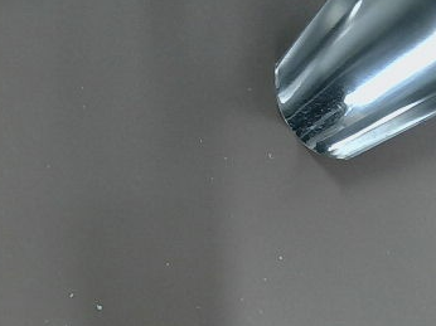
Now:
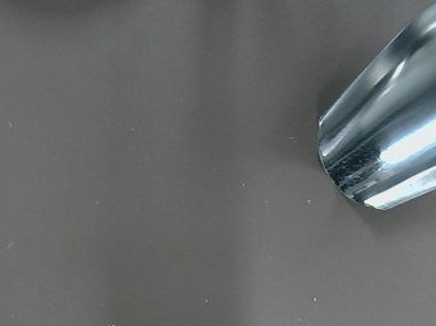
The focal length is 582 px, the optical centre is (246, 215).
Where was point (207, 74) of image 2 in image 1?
[157, 25]
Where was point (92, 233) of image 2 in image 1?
[45, 199]
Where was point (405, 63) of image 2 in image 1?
[362, 1]
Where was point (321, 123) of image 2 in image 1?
[278, 70]
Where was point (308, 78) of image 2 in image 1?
[263, 25]
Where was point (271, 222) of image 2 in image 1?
[231, 178]
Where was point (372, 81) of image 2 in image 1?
[329, 22]
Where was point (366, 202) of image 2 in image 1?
[328, 151]
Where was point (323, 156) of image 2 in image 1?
[282, 105]
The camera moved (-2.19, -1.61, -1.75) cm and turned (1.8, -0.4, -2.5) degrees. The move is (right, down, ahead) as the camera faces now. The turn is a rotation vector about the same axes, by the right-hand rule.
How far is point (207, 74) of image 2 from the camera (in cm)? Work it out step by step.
Same point in image 1: (157, 25)
Lens distortion: small
Corrected for the turn = (157, 25) rotated by (-1.8, 0.4, 2.5) degrees = (170, 42)
Parallax in x = 170 − 207 = -37 px
Pixels from centre = 170 − 246 = -76 px
Depth = (focal length × move right − pixels from centre × move ahead) ÷ parallax = (582 × (-2.19) − (-76) × (-1.75)) ÷ (-37) = (-1274.58 − 133) ÷ (-37) = -1407.58 ÷ (-37) = 38.0 cm
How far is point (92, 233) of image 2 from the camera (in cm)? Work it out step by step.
Same point in image 1: (45, 199)
Lens distortion: small
Corrected for the turn = (45, 199) rotated by (-1.8, 0.4, 2.5) degrees = (50, 209)
Parallax in x = 50 − 92 = -42 px
Pixels from centre = 50 − 246 = -196 px
Depth = (focal length × move right − pixels from centre × move ahead) ÷ parallax = (582 × (-2.19) − (-196) × (-1.75)) ÷ (-42) = (-1274.58 − 343) ÷ (-42) = -1617.58 ÷ (-42) = 38.5 cm
